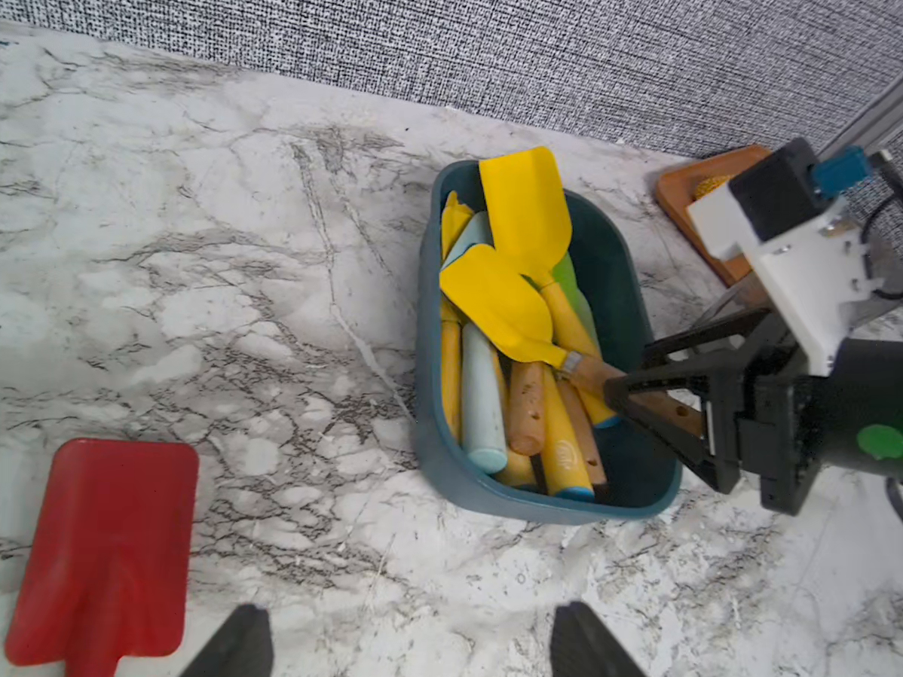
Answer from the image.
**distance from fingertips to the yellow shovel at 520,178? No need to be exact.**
Around 32 centimeters

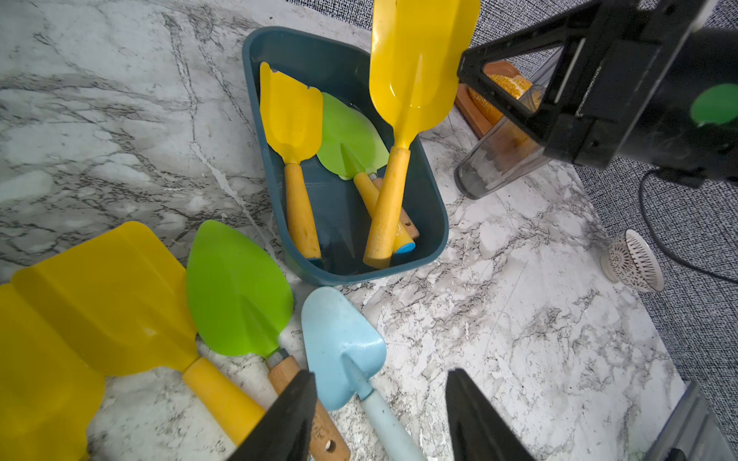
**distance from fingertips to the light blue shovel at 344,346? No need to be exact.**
Around 14 centimeters

